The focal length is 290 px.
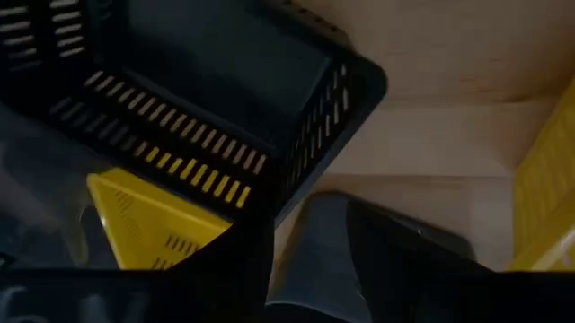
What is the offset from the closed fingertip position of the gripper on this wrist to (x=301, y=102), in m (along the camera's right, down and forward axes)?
(-0.004, -0.054, 0.054)

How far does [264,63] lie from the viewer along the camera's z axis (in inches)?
6.03

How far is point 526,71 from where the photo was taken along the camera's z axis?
0.124m

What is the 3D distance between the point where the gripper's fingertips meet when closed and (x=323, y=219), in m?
0.095

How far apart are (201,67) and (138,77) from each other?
0.046 meters

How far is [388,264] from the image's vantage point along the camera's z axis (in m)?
0.073

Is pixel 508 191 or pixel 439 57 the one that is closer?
pixel 439 57

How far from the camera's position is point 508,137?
146 mm

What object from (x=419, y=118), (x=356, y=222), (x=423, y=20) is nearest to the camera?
(x=356, y=222)

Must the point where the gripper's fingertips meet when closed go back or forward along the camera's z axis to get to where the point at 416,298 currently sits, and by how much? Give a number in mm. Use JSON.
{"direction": "back", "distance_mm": 49}

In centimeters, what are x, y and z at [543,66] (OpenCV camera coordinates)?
(10.7, -4.1, 12.1)

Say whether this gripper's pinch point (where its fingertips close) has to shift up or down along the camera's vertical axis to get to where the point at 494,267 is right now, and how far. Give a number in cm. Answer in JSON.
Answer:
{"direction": "down", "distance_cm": 6.0}

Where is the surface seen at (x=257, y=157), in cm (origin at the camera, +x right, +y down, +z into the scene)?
(-2.0, -0.4, 18.1)

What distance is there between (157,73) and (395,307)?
0.575ft

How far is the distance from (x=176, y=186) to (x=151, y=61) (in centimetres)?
7.8

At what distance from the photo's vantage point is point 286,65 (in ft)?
0.495

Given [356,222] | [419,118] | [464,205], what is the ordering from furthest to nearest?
1. [464,205]
2. [419,118]
3. [356,222]

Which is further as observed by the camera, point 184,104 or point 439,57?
point 184,104

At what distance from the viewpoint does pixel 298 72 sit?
0.151 metres

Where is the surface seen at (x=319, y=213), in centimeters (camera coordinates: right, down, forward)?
(2.1, 3.5, 20.4)

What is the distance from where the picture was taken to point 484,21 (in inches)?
4.56

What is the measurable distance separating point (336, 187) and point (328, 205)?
0.047 feet

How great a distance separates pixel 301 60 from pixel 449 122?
8.2cm

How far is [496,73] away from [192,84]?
157 millimetres

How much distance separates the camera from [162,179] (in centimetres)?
15.2

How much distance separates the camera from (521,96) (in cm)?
13.1
